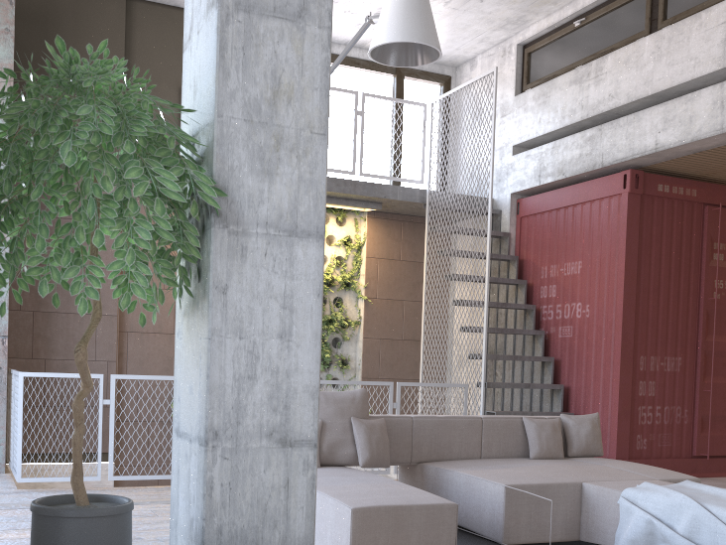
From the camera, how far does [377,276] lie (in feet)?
36.2

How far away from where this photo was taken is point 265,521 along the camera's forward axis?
2904 mm

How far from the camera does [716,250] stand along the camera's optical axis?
9339 millimetres

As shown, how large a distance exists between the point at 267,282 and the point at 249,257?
10cm

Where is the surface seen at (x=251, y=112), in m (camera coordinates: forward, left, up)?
(3.01, 0.37, 0.53)

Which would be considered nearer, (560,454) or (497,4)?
(560,454)

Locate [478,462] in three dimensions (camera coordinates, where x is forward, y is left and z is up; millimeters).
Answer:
(6429, -871, -1420)

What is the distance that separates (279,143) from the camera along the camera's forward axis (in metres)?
3.04

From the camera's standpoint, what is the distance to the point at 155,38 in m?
10.1

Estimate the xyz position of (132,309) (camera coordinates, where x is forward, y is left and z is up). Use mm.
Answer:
(3244, 860, -138)

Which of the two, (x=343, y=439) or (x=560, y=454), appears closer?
(x=343, y=439)

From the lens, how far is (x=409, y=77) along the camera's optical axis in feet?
38.3

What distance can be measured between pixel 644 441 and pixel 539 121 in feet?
12.4

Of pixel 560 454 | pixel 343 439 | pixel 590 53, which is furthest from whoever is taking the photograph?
pixel 590 53

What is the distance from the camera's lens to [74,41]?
31.6ft

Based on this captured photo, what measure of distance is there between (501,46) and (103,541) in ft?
30.7

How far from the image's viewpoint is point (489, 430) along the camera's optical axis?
674cm

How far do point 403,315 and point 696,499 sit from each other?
255 inches

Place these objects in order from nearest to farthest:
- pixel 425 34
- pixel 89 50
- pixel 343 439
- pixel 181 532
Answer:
pixel 89 50
pixel 181 532
pixel 425 34
pixel 343 439

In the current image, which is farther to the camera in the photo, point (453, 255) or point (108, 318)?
point (453, 255)

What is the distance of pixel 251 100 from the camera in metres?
3.01

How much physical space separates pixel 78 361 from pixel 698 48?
273 inches

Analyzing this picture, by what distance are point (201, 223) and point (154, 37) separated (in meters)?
7.71
